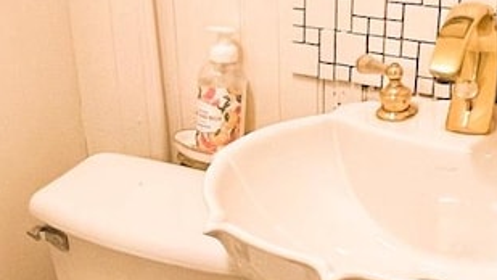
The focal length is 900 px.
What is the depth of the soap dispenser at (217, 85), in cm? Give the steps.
Edges: (217, 28), (211, 158)
Physical size ≈ 21.3 cm
Apparent size = √((217 - 211)² + (158 - 28)²) = 130 px
Distance from the camera = focal length · physical size / apparent size = 900 · 21.3 / 130 = 147.5 cm
